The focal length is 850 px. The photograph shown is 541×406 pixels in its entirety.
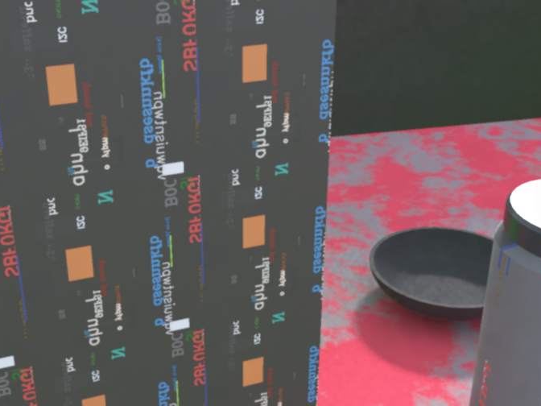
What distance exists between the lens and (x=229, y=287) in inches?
13.93

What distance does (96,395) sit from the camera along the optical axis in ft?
1.151

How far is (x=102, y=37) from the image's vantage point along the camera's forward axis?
28.9 centimetres

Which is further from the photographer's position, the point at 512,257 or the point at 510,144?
the point at 510,144

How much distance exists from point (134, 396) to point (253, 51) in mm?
153

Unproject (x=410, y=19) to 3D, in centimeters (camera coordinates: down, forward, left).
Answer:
(-23.5, 109.6, -17.9)

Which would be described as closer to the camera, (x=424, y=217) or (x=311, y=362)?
(x=311, y=362)

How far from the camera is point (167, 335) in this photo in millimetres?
352

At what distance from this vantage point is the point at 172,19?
296mm

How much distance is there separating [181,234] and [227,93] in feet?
0.195

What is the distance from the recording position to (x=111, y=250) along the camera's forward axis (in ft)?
1.066

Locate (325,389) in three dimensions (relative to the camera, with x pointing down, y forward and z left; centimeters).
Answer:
(11.4, 52.3, -3.4)

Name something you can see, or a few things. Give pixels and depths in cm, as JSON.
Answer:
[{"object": "bowl", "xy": [435, 271], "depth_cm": 64.3}]

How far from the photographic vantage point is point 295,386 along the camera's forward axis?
15.42 inches

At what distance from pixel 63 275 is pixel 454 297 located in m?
0.360

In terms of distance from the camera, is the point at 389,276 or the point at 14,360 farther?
the point at 389,276

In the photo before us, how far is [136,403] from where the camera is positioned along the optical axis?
0.361m

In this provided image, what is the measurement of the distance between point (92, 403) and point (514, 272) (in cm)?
20.3
